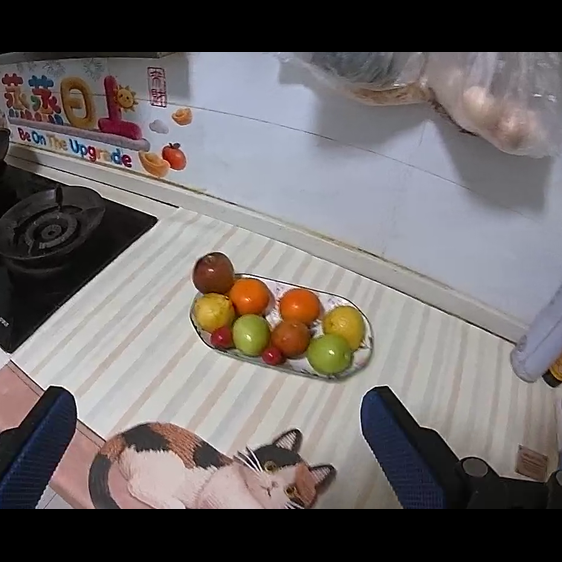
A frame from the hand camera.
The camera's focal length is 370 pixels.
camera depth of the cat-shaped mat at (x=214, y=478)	0.402 metres
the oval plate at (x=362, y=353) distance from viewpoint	0.534 metres
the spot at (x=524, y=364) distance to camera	0.543 metres
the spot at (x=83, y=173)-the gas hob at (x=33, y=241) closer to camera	the gas hob at (x=33, y=241)
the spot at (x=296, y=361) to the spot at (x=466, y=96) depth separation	0.193 metres
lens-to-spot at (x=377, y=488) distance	0.415 metres
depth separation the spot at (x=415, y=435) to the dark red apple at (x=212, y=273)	0.447 metres
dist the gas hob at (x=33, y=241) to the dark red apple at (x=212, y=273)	0.397 metres
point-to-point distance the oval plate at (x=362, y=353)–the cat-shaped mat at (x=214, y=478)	0.272 metres
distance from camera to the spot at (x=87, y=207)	0.677 metres
